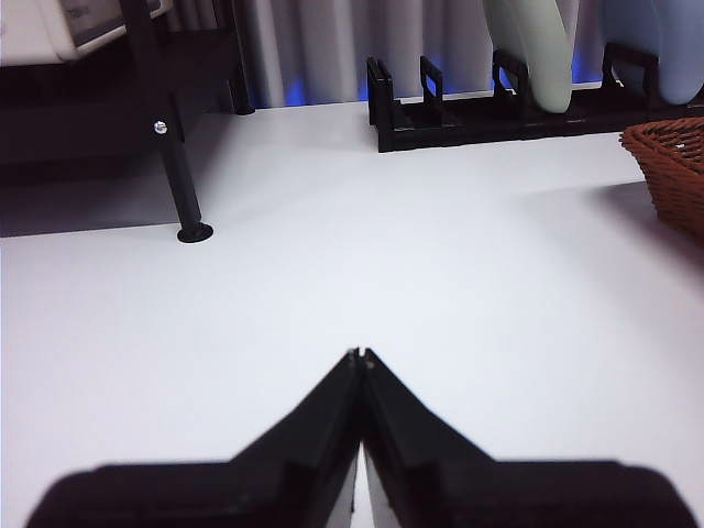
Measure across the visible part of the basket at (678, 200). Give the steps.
True span ≈ 8.0 cm
Opposite edges: (662, 121), (662, 221)
Apparent span = 221 - 121 = 100 px
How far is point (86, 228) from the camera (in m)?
0.44
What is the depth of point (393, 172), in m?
0.52
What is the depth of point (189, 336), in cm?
31.2
